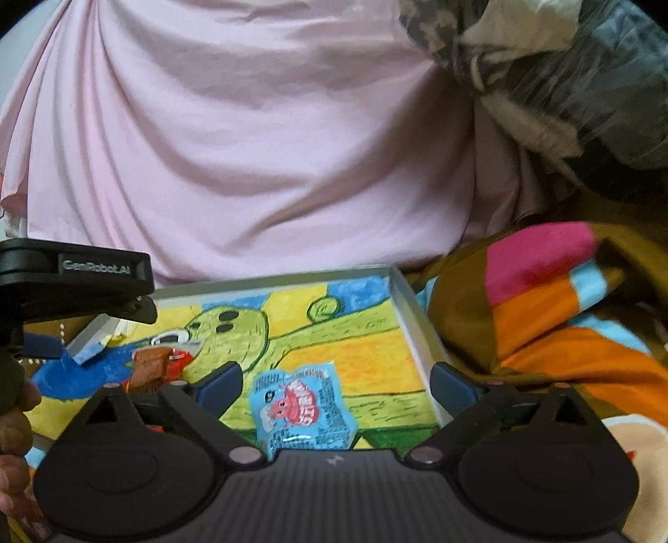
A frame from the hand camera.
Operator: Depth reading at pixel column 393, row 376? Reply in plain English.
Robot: Looks like 217 mm.
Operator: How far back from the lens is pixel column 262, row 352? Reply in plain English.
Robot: It's 265 mm away.
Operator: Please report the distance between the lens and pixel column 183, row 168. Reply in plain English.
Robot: Approximately 360 mm.
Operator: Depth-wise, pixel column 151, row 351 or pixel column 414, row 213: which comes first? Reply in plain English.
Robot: That's pixel column 151, row 351.
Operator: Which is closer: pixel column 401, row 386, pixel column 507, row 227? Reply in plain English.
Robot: Pixel column 401, row 386 is nearer the lens.
